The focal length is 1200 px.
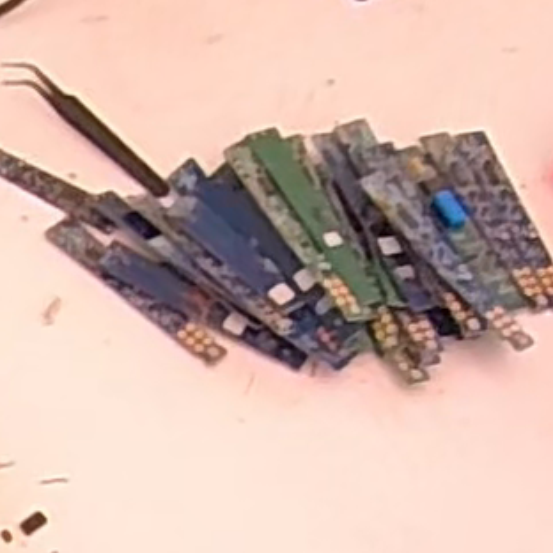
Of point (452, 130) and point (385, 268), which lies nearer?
point (385, 268)

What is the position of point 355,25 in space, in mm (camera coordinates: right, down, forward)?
(38, -122, 611)

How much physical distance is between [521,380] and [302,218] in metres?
0.115

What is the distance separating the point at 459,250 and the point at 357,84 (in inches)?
4.35

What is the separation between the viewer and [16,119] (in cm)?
56.5

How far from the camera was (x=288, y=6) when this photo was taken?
0.617m

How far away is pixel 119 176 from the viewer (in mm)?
549

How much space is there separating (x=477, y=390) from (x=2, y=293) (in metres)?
0.206

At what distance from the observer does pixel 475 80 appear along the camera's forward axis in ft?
1.939

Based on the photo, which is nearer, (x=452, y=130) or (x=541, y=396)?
(x=541, y=396)

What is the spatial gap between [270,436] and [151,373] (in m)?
0.057

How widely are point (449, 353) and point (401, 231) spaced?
0.189 feet

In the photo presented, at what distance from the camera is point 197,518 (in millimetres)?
459

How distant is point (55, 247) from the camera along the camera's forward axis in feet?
1.728

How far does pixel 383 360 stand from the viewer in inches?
19.58

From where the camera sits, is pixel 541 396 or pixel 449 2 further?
pixel 449 2

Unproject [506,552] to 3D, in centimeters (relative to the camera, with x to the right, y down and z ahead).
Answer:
(8.8, 10.6, 45.9)

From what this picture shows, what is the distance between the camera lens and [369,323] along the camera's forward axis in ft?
1.652

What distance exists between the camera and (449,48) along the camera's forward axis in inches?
23.79

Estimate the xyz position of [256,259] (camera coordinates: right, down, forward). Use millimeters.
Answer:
(-9, -7, 518)

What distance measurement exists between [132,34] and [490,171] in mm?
188
